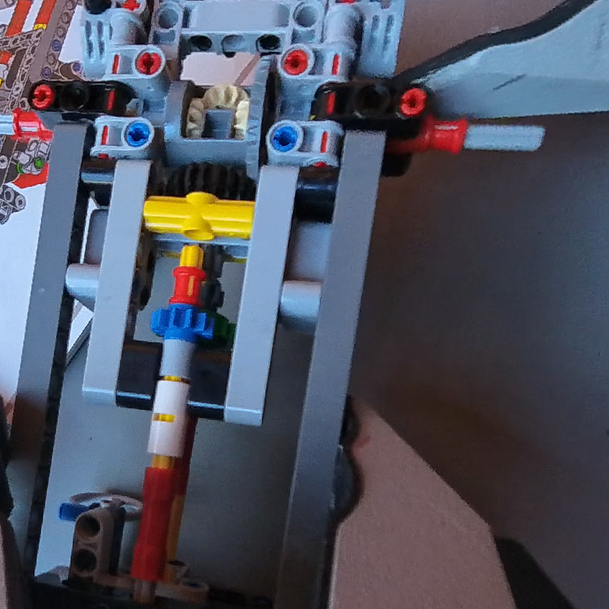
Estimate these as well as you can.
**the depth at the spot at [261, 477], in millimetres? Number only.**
167

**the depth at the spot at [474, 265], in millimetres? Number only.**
194

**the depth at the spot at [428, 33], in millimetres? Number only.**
221

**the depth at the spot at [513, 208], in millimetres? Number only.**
201

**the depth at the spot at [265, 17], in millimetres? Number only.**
150

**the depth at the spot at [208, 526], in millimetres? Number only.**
160

